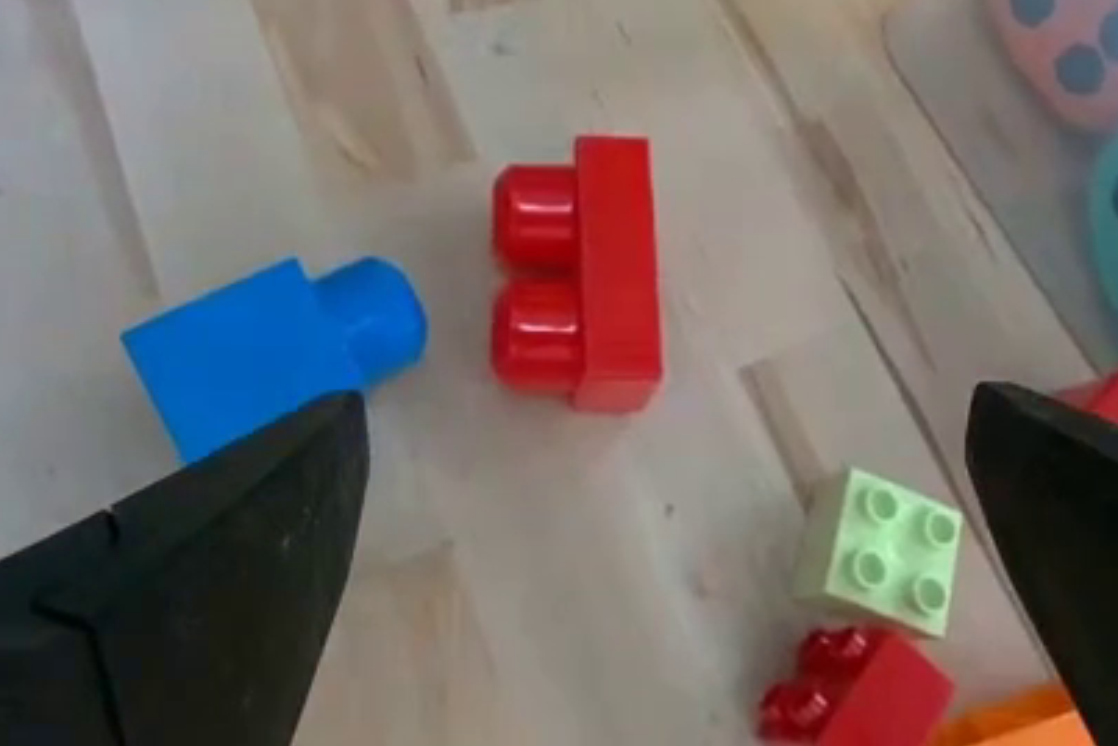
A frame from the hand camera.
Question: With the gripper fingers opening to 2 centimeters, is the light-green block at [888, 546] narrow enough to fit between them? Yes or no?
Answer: No

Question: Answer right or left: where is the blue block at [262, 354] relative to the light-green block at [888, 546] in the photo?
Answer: Left

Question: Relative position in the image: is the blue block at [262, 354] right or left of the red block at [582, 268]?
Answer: Left

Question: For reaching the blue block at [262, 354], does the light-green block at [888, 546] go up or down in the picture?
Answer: Up

